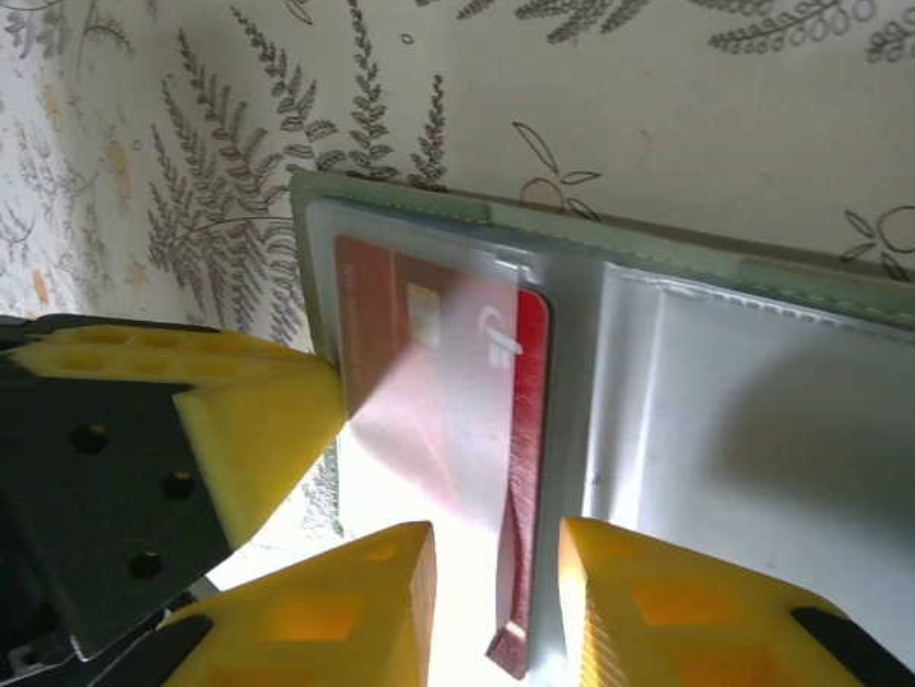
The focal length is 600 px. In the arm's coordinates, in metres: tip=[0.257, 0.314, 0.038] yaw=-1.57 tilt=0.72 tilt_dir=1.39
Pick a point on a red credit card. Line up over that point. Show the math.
Red credit card: at (444, 345)
Going straight down, the gripper lands at: (561, 496)
Error right in the picture: about -0.025 m
Error up in the picture: about 0.024 m
Picture right, in the arm's axes = (cos(yaw), sin(yaw)) = (cos(-1.57), sin(-1.57)) = (0.001, -1.000)
Picture up, in the arm's axes = (-sin(yaw), cos(yaw)) = (1.000, 0.001)
Move = error right * picture right + error up * picture up = -0.025 * (0.001, -1.000) + 0.024 * (1.000, 0.001) = (0.024, 0.025) m
New position = tip + move = (0.257, 0.314) + (0.024, 0.025) = (0.281, 0.339) m
Length of the move = sqrt(0.024^2 + 0.025^2) = 0.035 m
Already lined up (within 0.02 m)? 0.035 >= 0.02, so no
